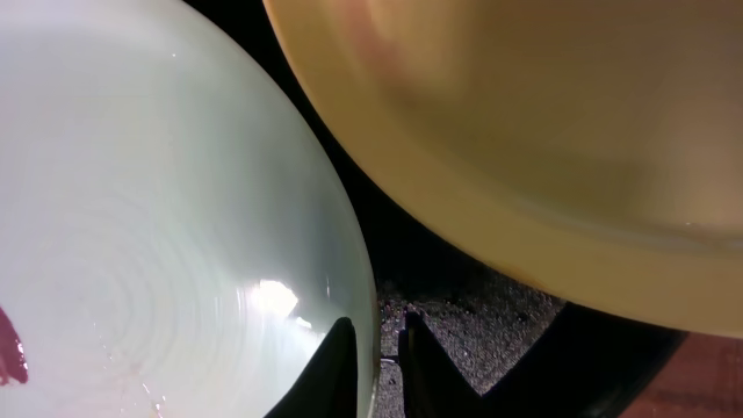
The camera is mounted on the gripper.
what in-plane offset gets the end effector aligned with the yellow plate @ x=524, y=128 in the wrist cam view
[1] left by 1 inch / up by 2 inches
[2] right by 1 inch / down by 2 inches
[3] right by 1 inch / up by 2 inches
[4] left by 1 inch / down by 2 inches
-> 3
